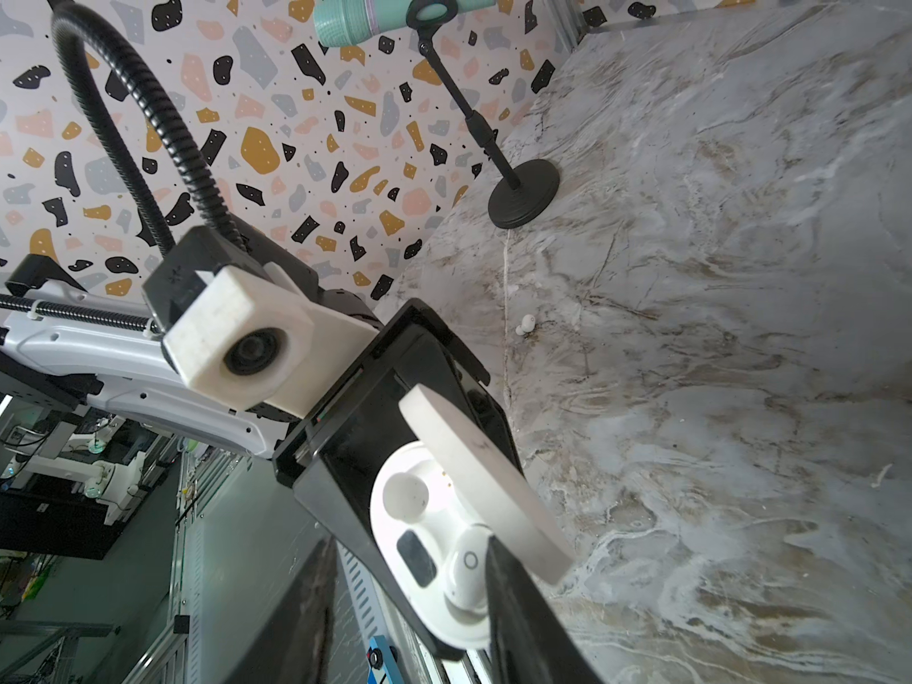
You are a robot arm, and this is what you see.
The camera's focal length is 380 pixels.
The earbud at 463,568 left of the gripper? no
